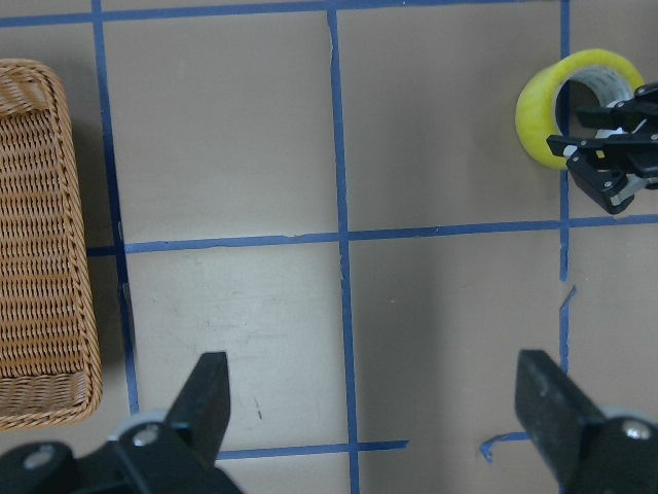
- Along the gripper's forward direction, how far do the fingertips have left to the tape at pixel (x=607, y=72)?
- 346 mm.
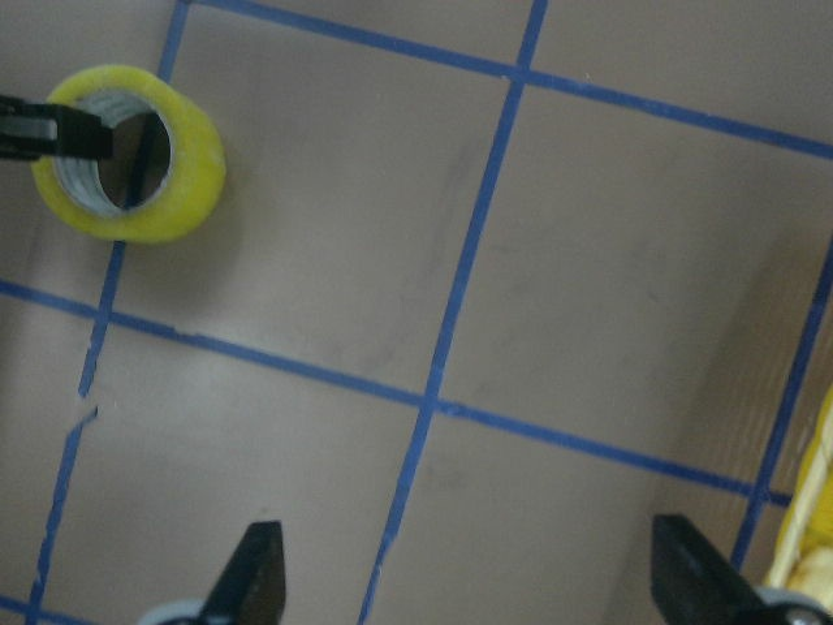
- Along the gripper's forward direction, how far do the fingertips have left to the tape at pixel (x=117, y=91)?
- 247 mm.
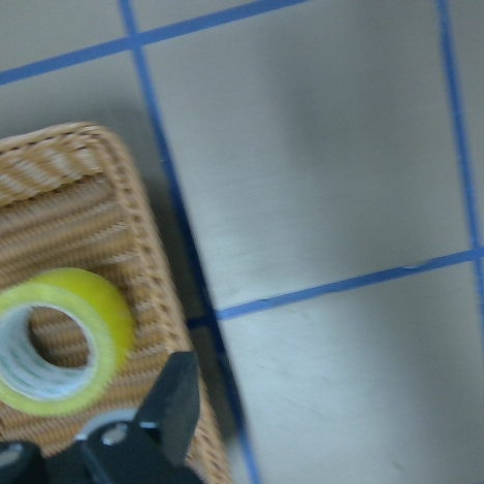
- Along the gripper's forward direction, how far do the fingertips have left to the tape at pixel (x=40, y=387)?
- 206 mm.
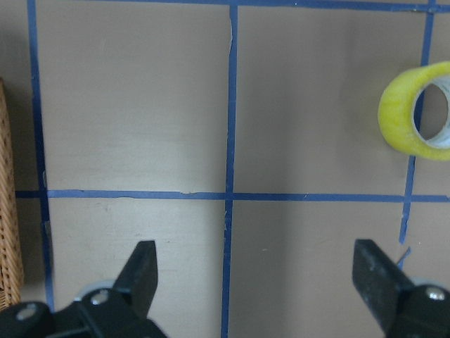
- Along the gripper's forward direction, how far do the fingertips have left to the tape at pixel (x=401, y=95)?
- 244 mm.
